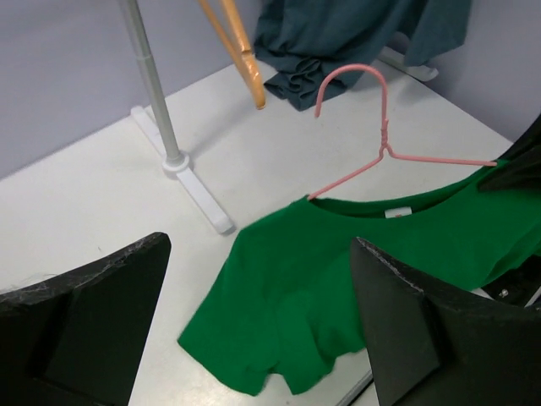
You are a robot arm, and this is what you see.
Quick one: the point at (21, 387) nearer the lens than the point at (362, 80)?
yep

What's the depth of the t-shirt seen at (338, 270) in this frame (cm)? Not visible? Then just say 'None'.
Estimated at 42.7 cm.

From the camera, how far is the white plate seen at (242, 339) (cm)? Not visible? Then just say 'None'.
None

